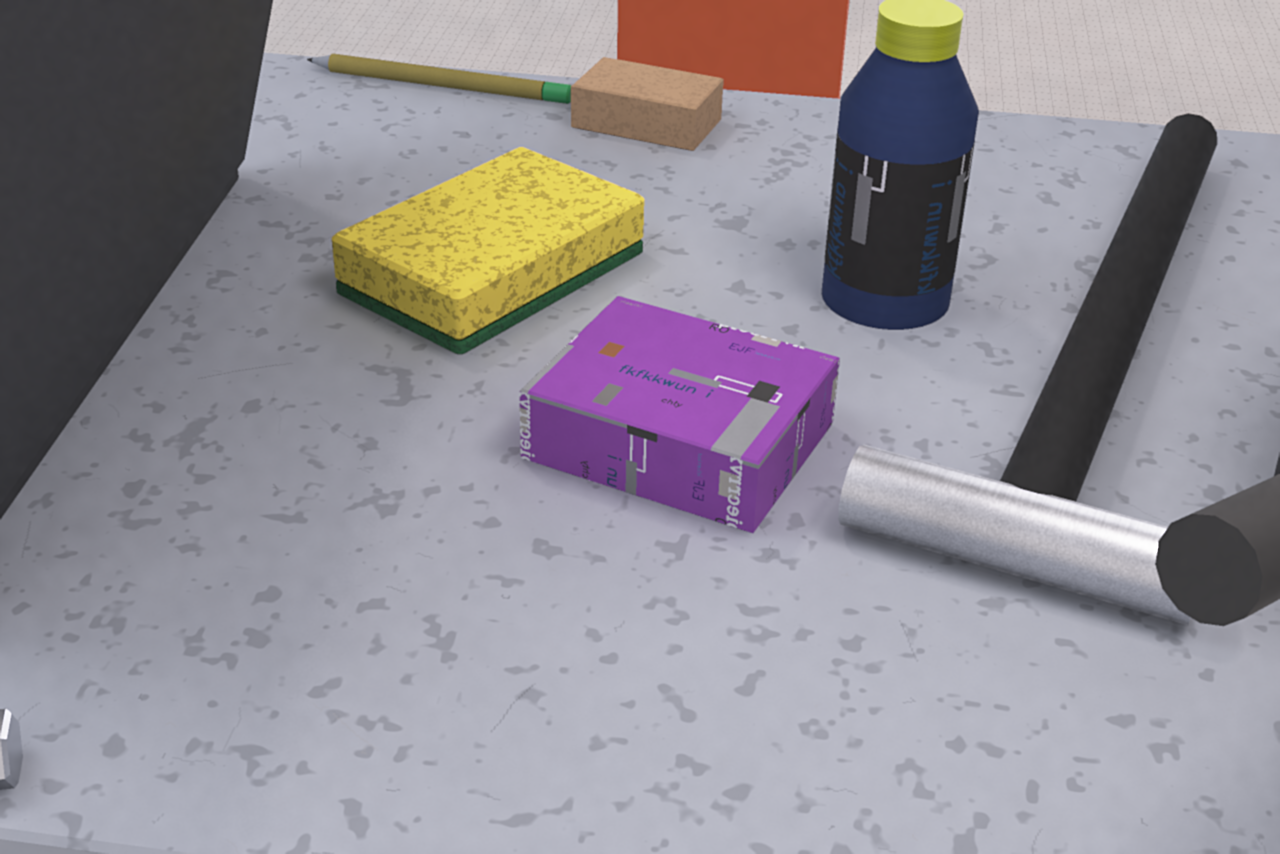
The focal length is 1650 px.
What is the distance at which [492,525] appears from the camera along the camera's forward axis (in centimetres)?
53.2

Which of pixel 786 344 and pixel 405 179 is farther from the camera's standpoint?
pixel 405 179

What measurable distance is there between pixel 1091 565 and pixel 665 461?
13.6cm

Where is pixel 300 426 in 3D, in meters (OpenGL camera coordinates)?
(-0.118, 0.000, -0.575)

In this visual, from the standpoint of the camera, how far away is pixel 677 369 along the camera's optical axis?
21.93 inches

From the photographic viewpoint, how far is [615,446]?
53.9 centimetres

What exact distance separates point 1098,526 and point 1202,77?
8.060 feet

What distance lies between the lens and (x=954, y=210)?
615 mm

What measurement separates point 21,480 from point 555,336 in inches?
7.80

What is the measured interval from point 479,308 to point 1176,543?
0.34 metres

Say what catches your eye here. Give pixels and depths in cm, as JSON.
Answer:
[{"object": "pen", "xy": [445, 77], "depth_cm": 80.7}, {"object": "sponge", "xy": [488, 248], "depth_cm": 62.7}]

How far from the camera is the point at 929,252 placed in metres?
0.62

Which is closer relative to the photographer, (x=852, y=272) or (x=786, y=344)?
(x=786, y=344)

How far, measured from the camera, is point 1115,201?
0.73 meters

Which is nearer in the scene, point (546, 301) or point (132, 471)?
point (132, 471)

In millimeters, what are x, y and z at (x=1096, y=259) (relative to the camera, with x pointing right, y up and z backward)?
(190, 70, -686)

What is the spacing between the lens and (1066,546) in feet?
1.63

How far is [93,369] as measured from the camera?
1.915ft
